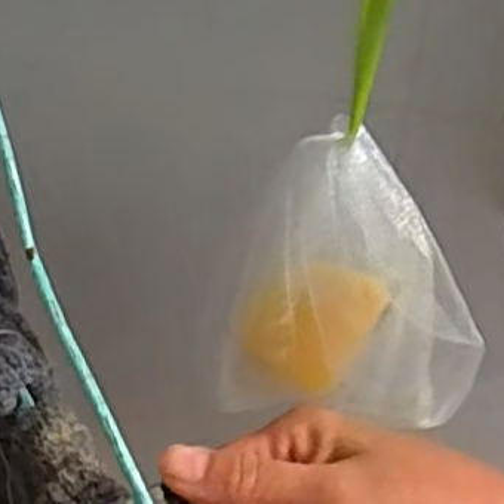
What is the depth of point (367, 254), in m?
0.30
